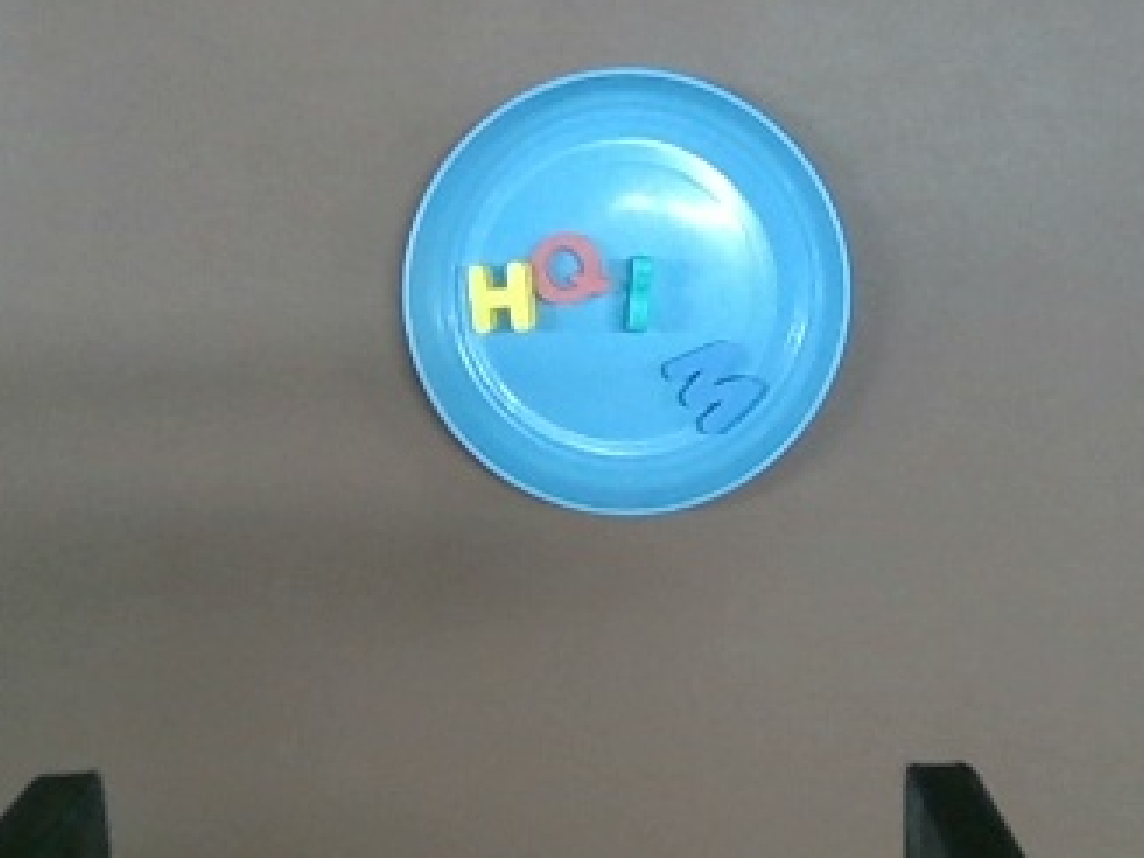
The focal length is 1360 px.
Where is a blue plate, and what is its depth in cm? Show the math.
Pixel: (627, 253)
Endpoints: (404, 292), (848, 292)
Size in pixels = 848 − 404 = 444 px
Physical size ≈ 19.7 cm
Distance from the camera = focal length × physical size ÷ size in pixels = 1360 × 19.7 ÷ 444 = 60.3 cm
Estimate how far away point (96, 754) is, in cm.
64.8
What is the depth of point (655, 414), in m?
0.619
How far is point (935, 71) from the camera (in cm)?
60.7
